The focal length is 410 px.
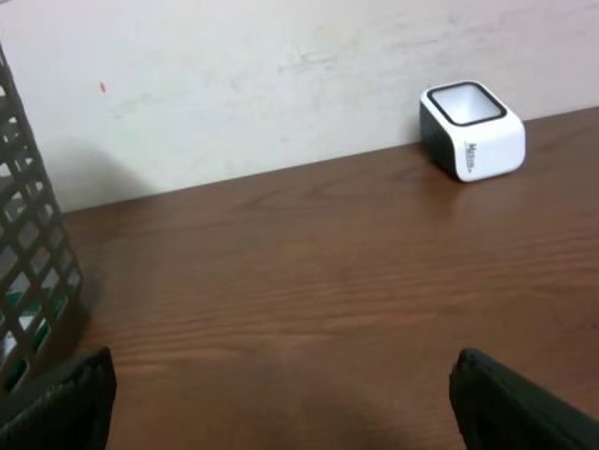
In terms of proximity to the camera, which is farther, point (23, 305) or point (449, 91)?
point (449, 91)

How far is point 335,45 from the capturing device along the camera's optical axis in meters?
0.541

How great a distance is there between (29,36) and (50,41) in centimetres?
2.6

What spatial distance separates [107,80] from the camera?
539mm

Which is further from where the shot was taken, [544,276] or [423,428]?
[544,276]

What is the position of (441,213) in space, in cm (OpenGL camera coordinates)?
(15.3, 1.3, -44.8)

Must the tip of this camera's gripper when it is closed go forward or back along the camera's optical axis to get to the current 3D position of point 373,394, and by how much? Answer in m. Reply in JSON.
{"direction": "forward", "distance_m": 0.181}

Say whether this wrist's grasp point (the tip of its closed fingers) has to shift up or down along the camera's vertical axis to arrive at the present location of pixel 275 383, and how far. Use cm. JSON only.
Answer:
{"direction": "down", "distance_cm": 8.2}

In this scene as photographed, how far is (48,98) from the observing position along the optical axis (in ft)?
1.779

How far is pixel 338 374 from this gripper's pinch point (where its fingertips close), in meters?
0.215

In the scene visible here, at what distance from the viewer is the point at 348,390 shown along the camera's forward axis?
280 millimetres

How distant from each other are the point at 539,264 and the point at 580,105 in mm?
404

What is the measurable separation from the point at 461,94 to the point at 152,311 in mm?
447

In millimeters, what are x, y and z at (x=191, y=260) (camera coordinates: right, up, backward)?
(-121, -40, -448)

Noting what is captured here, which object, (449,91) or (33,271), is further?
(449,91)

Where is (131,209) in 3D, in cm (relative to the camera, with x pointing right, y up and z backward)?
(-25.1, 2.3, -59.2)

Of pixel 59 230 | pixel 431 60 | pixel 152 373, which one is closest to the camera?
pixel 152 373

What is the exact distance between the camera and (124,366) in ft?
1.082

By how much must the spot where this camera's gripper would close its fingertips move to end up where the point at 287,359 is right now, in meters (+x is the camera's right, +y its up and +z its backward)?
(-0.004, -0.069, -0.217)

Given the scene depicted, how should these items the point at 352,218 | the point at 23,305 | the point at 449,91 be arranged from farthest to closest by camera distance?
the point at 449,91
the point at 352,218
the point at 23,305

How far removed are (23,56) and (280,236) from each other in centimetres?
42.0

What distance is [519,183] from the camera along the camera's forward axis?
0.475 m

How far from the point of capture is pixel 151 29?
1.684ft

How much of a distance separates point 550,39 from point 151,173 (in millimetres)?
600

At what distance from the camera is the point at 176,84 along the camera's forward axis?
1.805 ft

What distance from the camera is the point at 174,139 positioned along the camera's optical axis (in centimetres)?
58.8

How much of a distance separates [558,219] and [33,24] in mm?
650
